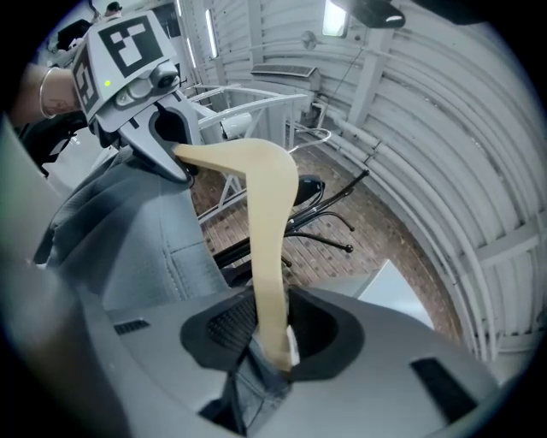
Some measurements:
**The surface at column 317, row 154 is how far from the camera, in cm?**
134.1 cm from the camera.

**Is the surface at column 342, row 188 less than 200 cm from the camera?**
yes

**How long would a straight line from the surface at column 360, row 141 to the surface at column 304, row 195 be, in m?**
I get 1.014 m.

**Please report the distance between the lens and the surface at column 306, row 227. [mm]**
Approximately 950 mm.

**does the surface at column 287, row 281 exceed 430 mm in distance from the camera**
yes

